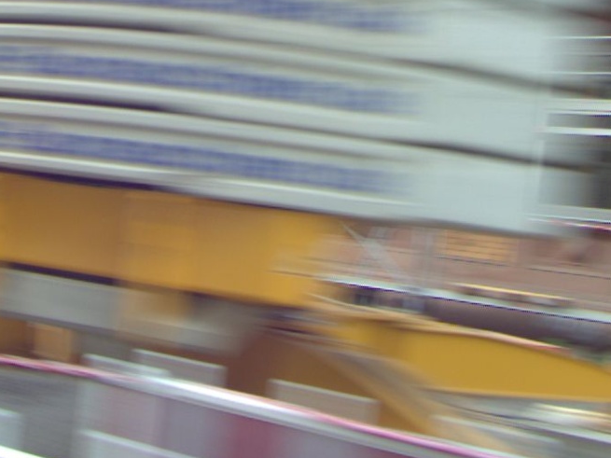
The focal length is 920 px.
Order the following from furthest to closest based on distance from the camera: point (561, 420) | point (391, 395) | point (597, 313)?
1. point (597, 313)
2. point (561, 420)
3. point (391, 395)

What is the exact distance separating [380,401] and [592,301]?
8943mm

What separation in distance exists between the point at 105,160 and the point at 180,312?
645 mm

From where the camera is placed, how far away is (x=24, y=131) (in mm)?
3356

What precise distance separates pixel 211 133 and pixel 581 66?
1431mm

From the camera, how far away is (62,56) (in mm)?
3299

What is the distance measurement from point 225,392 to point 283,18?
7.32 ft

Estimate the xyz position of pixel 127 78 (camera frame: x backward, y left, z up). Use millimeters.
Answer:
(-3269, 644, 521)

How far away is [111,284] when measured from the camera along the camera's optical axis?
3.58 m

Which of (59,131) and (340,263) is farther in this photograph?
(340,263)

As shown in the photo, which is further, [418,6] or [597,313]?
[597,313]

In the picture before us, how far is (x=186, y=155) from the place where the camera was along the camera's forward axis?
327 cm

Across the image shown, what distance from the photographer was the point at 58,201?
3510 millimetres

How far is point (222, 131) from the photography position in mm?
3253

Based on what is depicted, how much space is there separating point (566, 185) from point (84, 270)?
1.84 metres

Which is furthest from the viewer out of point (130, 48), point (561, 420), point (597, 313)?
point (597, 313)

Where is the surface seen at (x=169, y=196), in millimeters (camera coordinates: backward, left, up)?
(-3305, 496, 115)

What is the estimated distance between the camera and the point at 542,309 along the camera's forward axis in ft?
37.2

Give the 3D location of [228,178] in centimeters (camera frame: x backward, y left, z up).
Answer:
(-328, 28, 17)

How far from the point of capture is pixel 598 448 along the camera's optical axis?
6.59 metres

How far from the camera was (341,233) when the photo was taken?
11.3 feet

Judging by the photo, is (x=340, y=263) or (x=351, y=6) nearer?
(x=351, y=6)

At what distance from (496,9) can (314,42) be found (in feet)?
2.24
